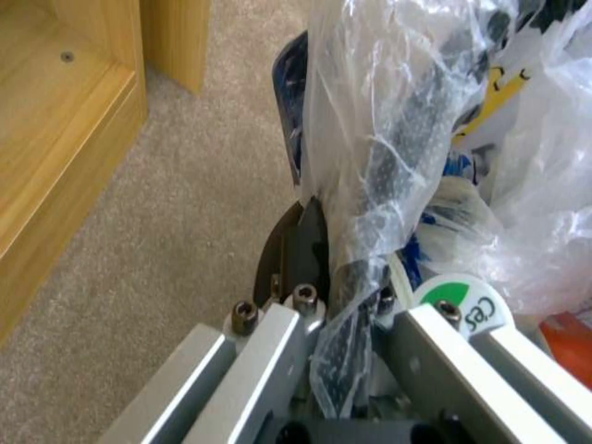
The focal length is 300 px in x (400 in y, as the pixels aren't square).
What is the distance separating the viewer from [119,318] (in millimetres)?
365

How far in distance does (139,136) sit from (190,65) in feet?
0.386

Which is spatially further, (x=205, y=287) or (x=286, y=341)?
(x=205, y=287)

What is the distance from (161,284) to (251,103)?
0.298 meters

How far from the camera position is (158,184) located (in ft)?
1.440

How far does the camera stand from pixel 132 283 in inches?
15.09

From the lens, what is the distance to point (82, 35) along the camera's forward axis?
1.209 ft

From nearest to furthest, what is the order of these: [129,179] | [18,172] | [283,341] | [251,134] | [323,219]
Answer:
[283,341], [323,219], [18,172], [129,179], [251,134]

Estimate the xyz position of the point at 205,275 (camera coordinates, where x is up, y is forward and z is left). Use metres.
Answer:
(-0.053, 0.419, 0.124)

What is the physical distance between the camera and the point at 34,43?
1.143ft

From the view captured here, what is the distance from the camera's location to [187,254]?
419mm

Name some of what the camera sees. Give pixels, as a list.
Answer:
- crinkly liner bag (382,141)

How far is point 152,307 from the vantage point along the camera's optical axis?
382 millimetres

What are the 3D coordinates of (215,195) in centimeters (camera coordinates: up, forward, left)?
(3.5, 46.5, 12.3)

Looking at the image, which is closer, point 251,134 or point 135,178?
point 135,178

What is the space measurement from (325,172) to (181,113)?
431mm

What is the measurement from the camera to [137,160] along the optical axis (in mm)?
441

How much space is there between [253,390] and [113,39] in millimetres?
401
